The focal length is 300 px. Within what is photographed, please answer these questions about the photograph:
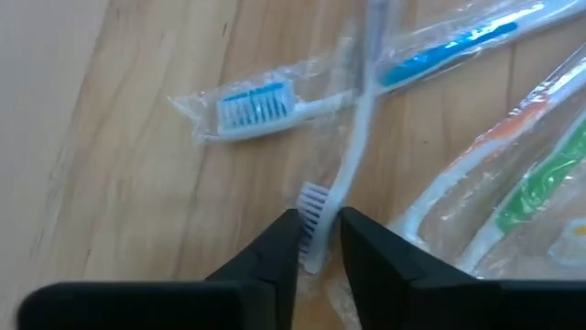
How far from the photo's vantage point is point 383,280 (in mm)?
68

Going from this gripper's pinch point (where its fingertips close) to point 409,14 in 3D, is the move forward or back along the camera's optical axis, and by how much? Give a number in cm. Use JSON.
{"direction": "forward", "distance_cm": 2.2}

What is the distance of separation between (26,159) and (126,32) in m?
0.064

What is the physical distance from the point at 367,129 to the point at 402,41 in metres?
0.043

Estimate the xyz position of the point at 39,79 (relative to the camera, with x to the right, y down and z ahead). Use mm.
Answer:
(-104, -36, 119)

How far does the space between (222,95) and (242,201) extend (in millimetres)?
43

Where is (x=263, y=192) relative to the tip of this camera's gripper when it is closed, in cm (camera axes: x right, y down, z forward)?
(-2.2, -1.0, 0.6)

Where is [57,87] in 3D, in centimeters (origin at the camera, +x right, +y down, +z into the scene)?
(-9.6, -3.3, 11.9)

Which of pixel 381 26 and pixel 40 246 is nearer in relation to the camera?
pixel 40 246

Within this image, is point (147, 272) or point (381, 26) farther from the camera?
point (381, 26)

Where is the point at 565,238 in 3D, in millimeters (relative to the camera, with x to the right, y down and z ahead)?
(109, 28, 118)

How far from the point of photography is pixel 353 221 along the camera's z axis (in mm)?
91

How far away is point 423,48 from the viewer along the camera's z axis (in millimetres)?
126

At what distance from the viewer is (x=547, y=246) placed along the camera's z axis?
117 mm

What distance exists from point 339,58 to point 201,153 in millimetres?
70

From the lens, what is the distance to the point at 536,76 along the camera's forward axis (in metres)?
0.129

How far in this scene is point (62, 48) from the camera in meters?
0.122

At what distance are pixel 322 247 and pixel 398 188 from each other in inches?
1.56

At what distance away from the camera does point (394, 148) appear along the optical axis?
0.398 ft

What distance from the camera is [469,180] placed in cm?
11.9

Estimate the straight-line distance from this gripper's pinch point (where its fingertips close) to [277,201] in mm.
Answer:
19

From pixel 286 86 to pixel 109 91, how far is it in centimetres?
7.2

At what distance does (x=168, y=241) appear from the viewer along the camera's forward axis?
0.365ft

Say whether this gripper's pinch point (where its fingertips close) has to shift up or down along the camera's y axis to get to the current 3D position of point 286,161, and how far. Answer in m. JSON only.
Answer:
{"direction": "up", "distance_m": 0.021}
